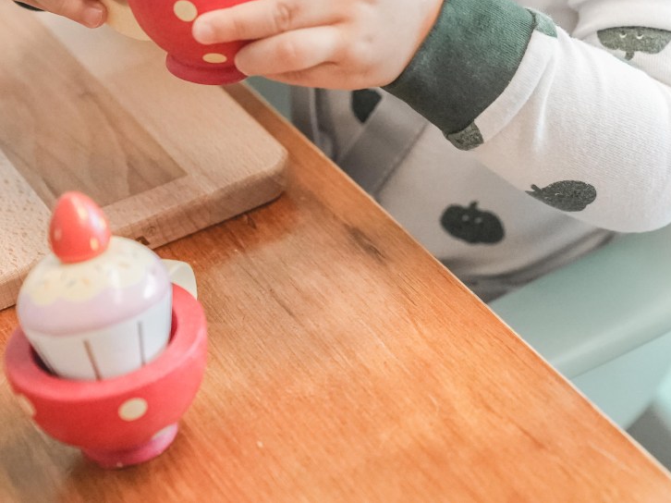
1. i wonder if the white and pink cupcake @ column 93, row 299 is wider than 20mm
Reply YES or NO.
YES
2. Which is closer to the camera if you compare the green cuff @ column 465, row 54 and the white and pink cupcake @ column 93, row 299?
white and pink cupcake
